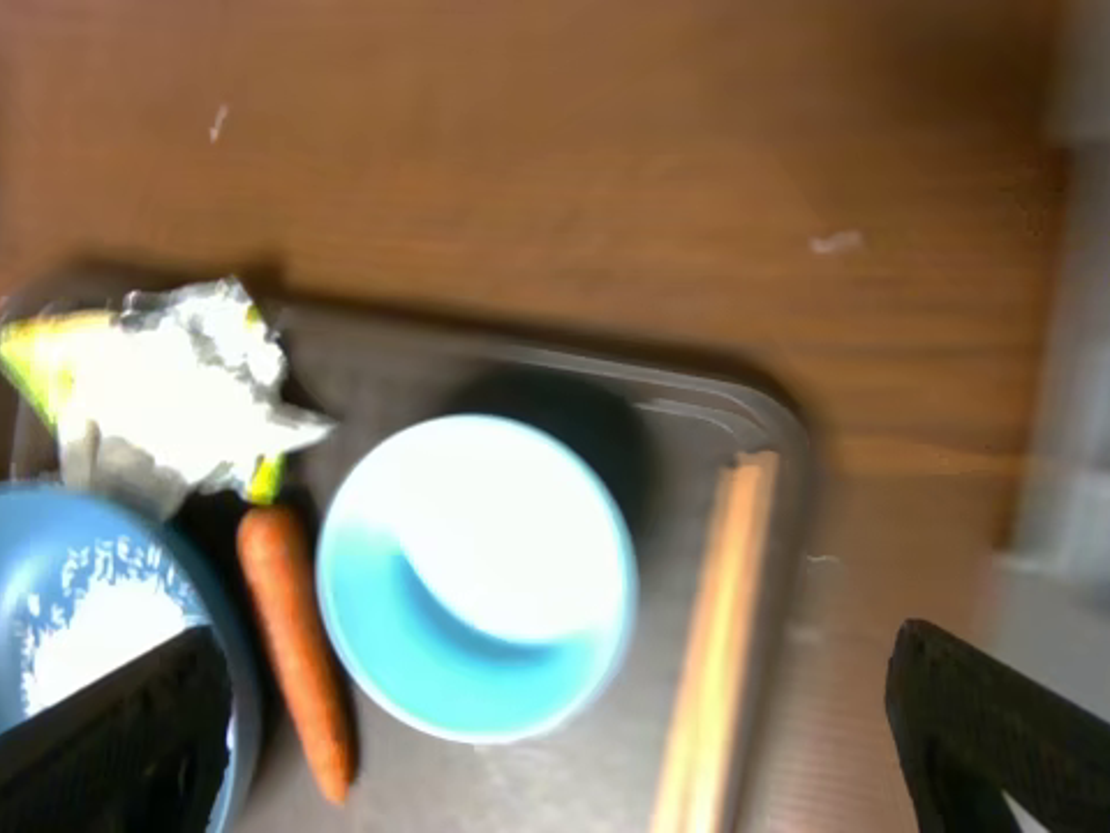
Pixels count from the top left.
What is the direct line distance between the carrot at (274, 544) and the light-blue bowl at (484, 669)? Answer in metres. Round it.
0.11 m

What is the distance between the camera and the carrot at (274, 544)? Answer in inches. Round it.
13 in

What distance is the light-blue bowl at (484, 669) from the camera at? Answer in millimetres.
310 mm

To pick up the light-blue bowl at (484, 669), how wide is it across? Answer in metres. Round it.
0.13 m

